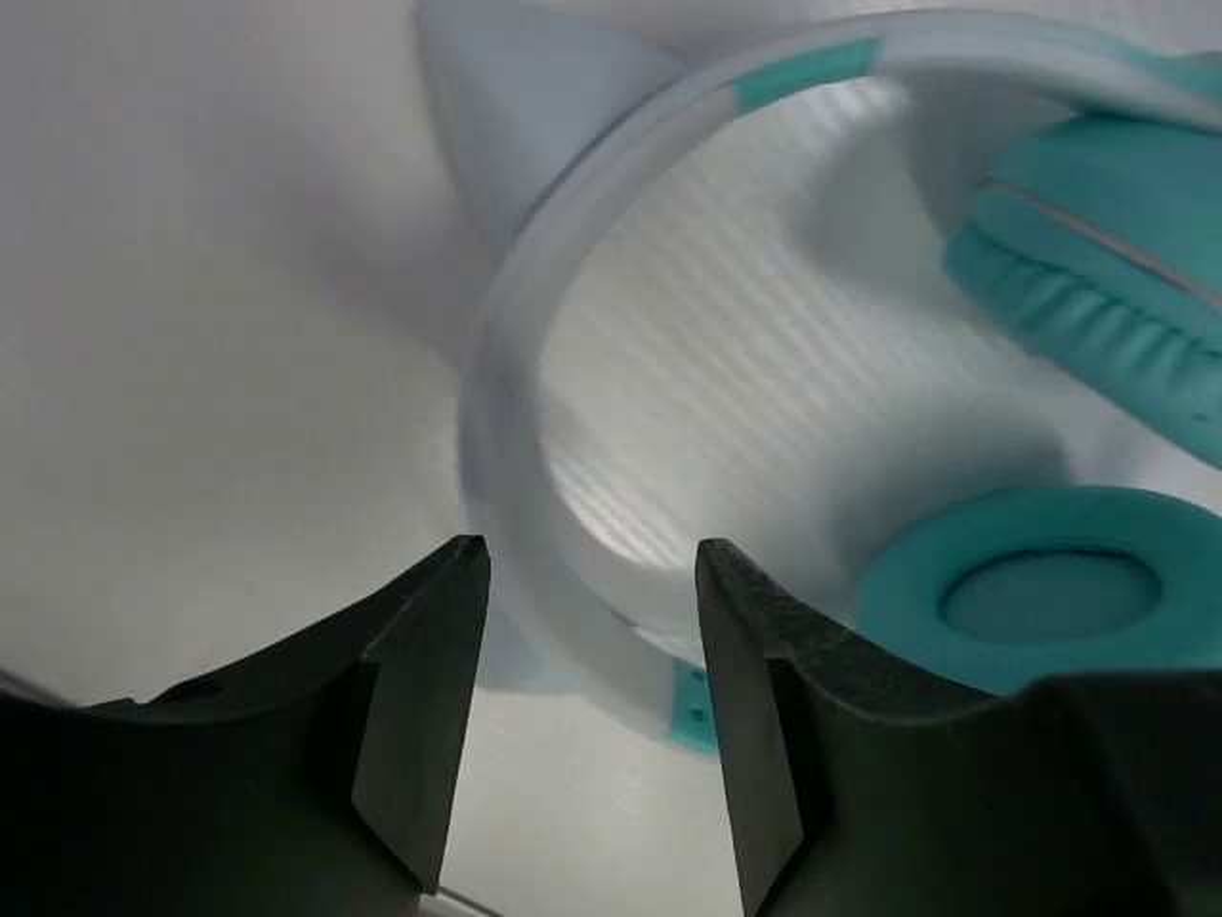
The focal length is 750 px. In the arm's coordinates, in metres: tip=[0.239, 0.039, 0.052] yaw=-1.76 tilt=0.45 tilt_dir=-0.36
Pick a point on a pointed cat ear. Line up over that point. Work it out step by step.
Pointed cat ear: at (527, 85)
Spot straight below the gripper: (578, 454)
Offset right in the image ≈ -0.008 m
Offset up in the image ≈ 0.084 m
Image right, in the arm's axes = (cos(yaw), sin(yaw)) = (cos(-1.76), sin(-1.76)) = (-0.188, -0.982)
Image up, in the arm's axes = (-sin(yaw), cos(yaw)) = (0.982, -0.188)
Move = offset right · image right + offset up · image up = -0.008 · (-0.188, -0.982) + 0.084 · (0.982, -0.188) = (0.084, -0.008) m
New position = tip + move = (0.239, 0.039) + (0.084, -0.008) = (0.323, 0.031) m
Distance to move = √(0.084² + (-0.008)²) = 0.084 m
Lined up before moving (within 0.02 m)? 0.084 ≥ 0.02, so no
